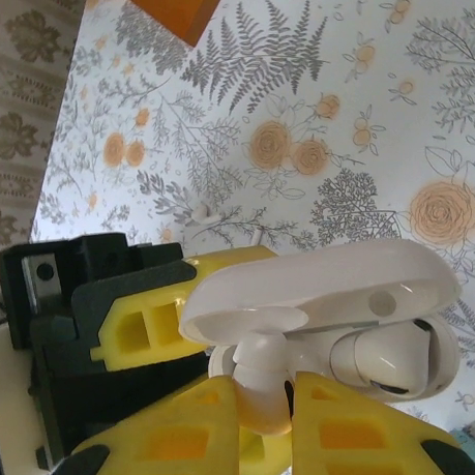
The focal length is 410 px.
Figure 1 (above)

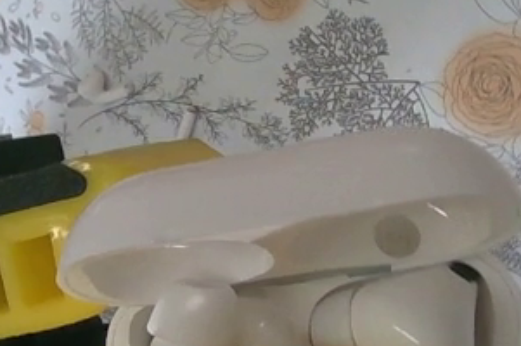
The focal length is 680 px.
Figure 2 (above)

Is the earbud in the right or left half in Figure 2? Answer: right
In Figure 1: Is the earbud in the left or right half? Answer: right
